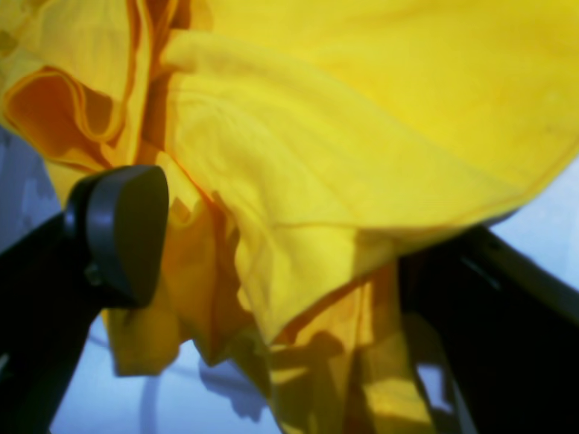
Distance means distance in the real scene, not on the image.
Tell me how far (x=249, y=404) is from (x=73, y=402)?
17.8 centimetres

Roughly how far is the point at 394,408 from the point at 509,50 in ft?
0.32

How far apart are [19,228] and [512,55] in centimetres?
38.5

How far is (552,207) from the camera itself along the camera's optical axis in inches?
3.62

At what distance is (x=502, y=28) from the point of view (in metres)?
0.09

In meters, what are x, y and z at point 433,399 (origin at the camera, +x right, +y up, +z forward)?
(0.038, -0.049, 0.091)

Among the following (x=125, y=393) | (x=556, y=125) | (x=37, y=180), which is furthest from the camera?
(x=37, y=180)

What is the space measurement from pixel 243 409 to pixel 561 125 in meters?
0.15

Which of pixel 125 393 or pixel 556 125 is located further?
pixel 125 393

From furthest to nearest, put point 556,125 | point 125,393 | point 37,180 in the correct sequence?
1. point 37,180
2. point 125,393
3. point 556,125

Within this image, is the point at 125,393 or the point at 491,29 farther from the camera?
the point at 125,393

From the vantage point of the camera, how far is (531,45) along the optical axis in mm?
84

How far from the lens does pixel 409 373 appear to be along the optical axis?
0.09 m

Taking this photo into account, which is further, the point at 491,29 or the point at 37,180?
the point at 37,180

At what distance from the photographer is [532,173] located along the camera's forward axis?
0.08 metres

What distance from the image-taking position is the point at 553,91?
82mm

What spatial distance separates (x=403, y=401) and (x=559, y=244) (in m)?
0.06

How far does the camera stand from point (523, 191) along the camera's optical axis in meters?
0.08

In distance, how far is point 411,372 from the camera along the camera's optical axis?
3.61 inches

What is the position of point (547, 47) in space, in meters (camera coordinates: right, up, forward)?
(0.061, 0.040, 0.082)

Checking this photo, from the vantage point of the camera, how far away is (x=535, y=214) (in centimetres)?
8.7

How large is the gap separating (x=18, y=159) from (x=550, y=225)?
1.327 ft

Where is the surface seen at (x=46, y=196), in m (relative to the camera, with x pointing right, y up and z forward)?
(-0.196, 0.016, 0.252)
